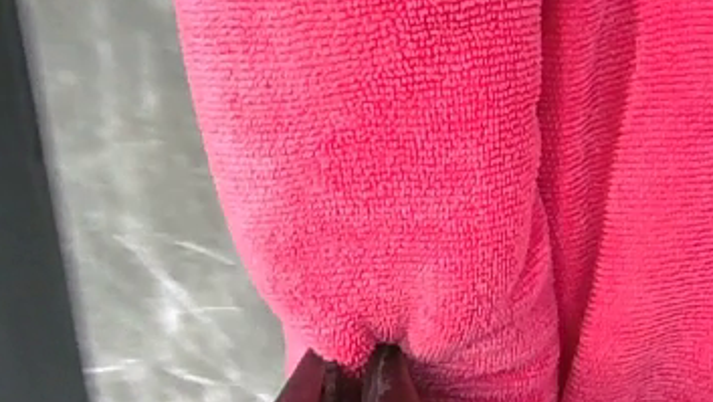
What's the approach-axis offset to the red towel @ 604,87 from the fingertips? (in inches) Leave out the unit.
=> 1.0
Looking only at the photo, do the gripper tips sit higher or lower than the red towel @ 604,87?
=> lower
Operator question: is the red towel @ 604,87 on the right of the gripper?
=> yes
